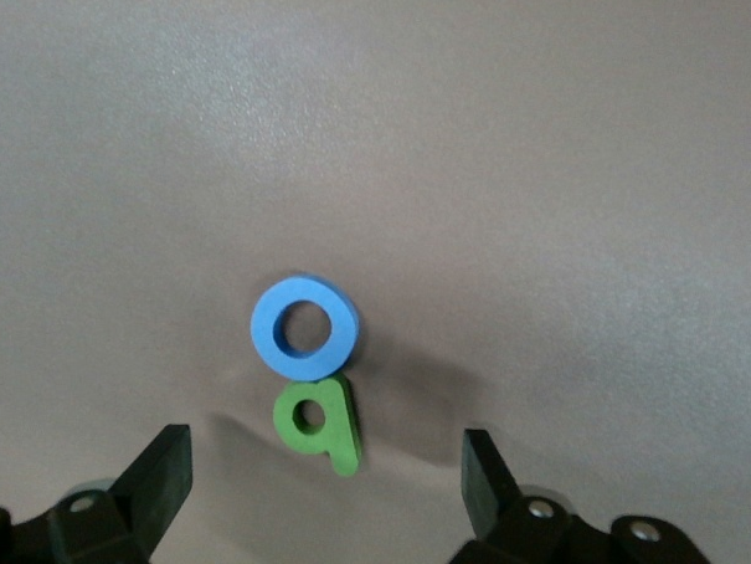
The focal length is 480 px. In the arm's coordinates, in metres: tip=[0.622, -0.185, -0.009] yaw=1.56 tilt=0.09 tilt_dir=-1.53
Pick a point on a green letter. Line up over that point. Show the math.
Green letter: pixel (318, 423)
Spot straight below the gripper: (327, 453)
Gap right in the picture: about -0.002 m
Gap up in the picture: about 0.012 m
Picture right, in the arm's axes = (cos(yaw), sin(yaw)) = (cos(1.56), sin(1.56)) = (0.011, 1.000)
Picture up, in the arm's axes = (-sin(yaw), cos(yaw)) = (-1.000, 0.011)
Move = gap right * picture right + gap up * picture up = -0.002 * (0.011, 1.000) + 0.012 * (-1.000, 0.011) = (-0.012, -0.002) m
New position = tip + move = (0.622, -0.185) + (-0.012, -0.002) = (0.610, -0.187) m
Length of the move = sqrt((-0.012)^2 + (-0.002)^2) = 0.012 m
Already lined up (within 0.02 m)? 0.012 < 0.02, so yes
